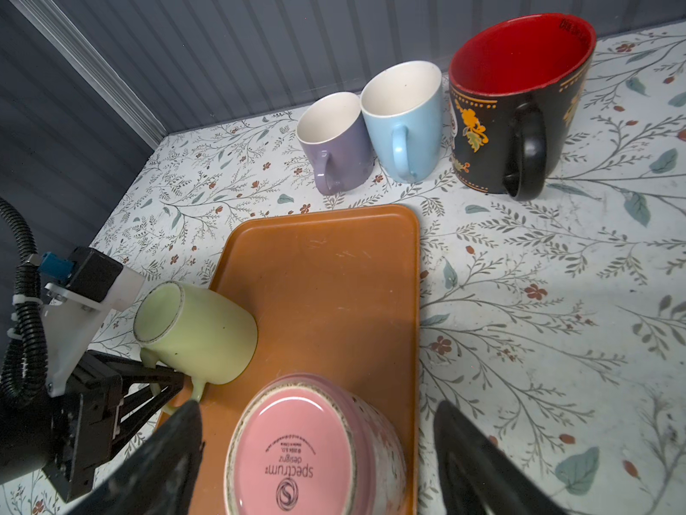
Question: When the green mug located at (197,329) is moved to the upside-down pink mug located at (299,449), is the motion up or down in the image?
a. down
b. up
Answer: a. down

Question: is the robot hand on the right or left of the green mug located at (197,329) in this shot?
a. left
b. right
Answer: b. right

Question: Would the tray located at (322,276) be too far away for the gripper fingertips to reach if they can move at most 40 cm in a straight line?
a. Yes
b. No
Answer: b. No

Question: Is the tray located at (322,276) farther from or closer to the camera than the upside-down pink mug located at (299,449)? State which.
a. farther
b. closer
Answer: a. farther

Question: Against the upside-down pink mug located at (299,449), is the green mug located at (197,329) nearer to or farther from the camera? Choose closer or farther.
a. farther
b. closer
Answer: a. farther

